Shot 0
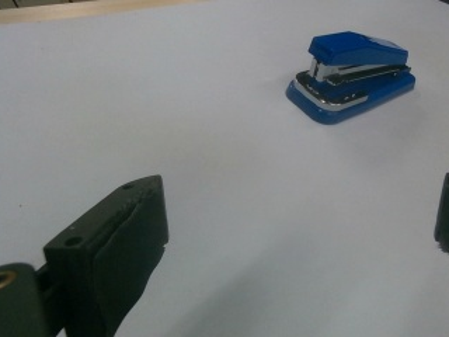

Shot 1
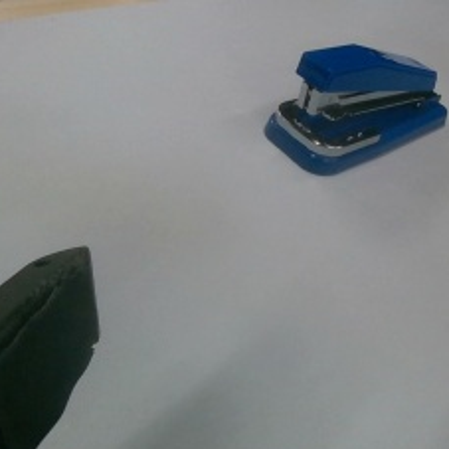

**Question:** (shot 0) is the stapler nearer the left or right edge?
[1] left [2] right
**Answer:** [2] right

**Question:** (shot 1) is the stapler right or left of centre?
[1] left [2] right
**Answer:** [2] right

